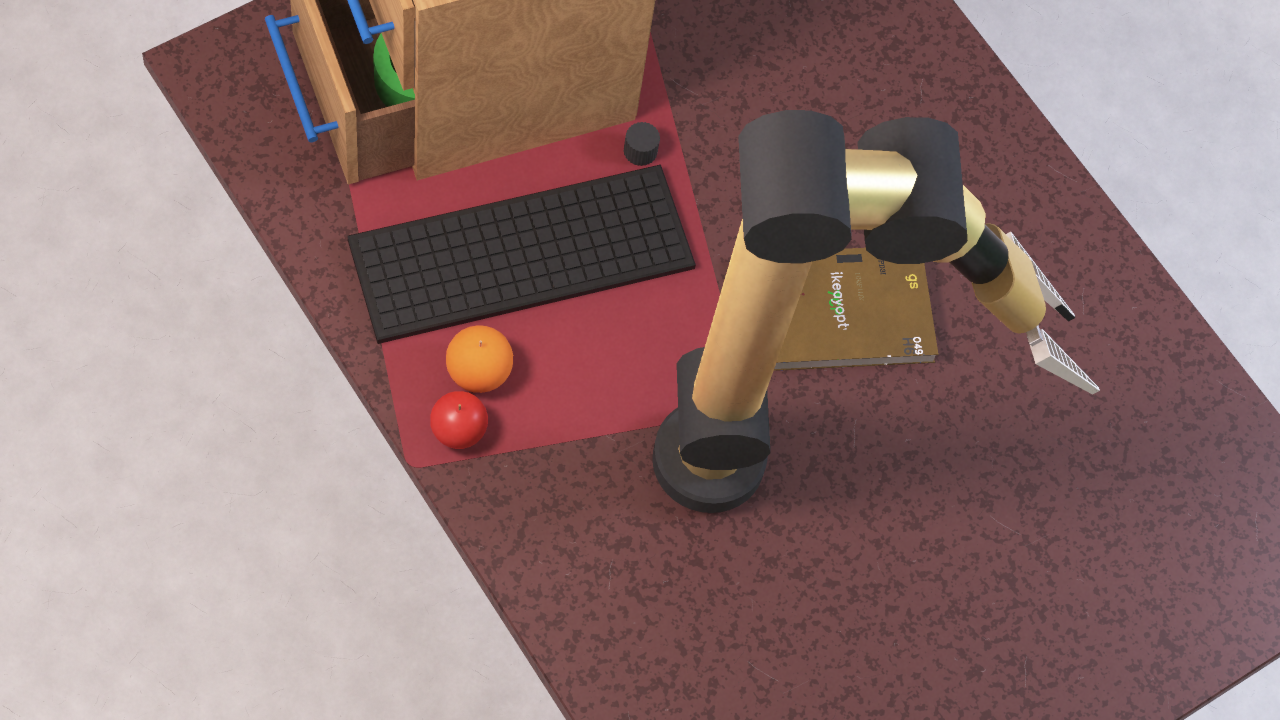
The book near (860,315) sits 2.8 metres from the camera.
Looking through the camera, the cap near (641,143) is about 2.8 metres away.
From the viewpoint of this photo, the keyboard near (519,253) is 2.8 metres away.
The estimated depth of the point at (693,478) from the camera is 2.7 metres.
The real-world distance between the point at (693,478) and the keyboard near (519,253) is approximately 0.3 metres.
